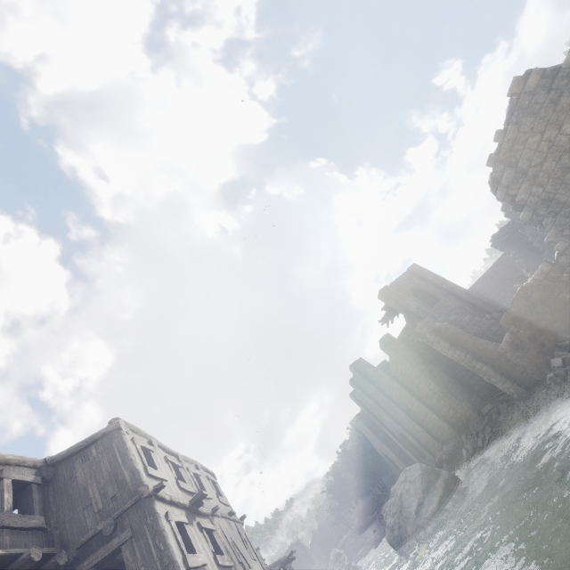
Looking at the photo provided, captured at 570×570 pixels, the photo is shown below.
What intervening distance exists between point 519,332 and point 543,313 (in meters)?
1.98

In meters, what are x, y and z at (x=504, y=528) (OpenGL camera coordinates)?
(8.38, -9.30, -10.88)

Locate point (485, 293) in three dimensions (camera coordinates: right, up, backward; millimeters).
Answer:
(19996, -842, -28375)

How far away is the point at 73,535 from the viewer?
7441 millimetres

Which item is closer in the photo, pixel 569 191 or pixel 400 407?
pixel 569 191

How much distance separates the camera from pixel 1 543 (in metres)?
6.20

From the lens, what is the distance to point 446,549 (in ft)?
49.5

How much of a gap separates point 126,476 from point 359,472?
59111 mm

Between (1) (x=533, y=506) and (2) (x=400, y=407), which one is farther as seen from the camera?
(2) (x=400, y=407)

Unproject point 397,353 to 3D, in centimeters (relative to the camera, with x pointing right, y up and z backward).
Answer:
(999, -604, -2527)

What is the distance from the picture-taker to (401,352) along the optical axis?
25.3 meters

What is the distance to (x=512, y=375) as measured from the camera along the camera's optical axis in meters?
17.6

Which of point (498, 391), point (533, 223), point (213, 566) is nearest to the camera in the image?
point (213, 566)

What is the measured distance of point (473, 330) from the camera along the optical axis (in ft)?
68.1

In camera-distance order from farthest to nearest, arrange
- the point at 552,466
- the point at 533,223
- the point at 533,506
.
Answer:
the point at 533,223 > the point at 552,466 > the point at 533,506

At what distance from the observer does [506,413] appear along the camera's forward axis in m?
19.0

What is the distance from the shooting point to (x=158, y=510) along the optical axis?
7652 mm

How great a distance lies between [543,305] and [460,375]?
37.8ft

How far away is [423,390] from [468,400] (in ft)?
14.5

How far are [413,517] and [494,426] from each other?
27.4ft

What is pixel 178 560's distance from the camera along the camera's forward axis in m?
6.87

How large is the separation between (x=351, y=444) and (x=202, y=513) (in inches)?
2064

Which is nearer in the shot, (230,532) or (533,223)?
(230,532)
